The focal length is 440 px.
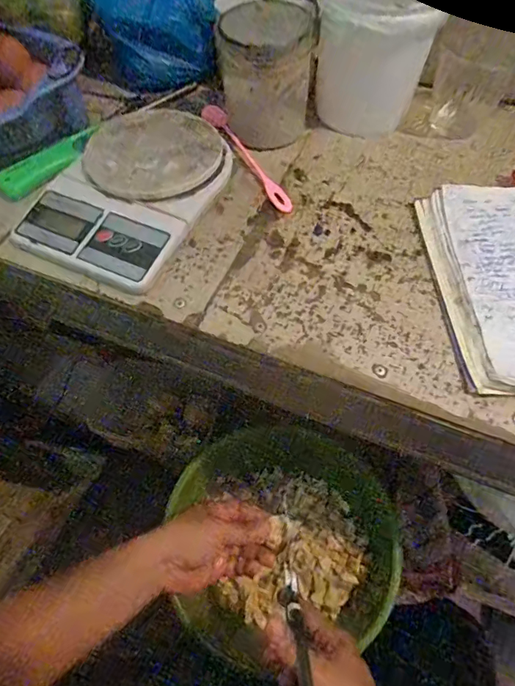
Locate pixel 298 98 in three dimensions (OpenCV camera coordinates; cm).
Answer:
(4.2, -25.4, 47.1)

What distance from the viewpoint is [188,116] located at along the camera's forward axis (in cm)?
47.6

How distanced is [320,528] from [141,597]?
28.6 centimetres

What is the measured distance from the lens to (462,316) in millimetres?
369

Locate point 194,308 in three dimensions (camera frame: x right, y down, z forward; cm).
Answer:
(-5.4, -3.0, 38.0)

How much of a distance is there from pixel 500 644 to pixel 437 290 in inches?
30.40

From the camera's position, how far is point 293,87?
1.491 feet

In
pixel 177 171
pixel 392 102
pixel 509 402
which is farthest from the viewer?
pixel 392 102

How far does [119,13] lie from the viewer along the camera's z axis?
1.734 feet

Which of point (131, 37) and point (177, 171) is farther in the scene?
point (131, 37)

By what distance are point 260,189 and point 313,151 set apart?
0.277 ft

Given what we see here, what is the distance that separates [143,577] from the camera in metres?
0.41

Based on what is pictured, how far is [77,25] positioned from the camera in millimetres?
527

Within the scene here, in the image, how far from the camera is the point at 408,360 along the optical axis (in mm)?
353

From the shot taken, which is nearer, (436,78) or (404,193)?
(404,193)

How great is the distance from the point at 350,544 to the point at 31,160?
60.2 centimetres

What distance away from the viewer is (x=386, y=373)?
13.63 inches

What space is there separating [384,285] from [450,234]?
0.268ft

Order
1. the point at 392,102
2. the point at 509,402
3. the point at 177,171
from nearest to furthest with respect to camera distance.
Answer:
the point at 509,402 < the point at 177,171 < the point at 392,102

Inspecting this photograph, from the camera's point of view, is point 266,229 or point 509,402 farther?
point 266,229

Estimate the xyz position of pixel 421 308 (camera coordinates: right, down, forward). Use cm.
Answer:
(13.9, -2.9, 38.1)

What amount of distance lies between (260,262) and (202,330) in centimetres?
8.8

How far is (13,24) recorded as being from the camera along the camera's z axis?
0.50 m
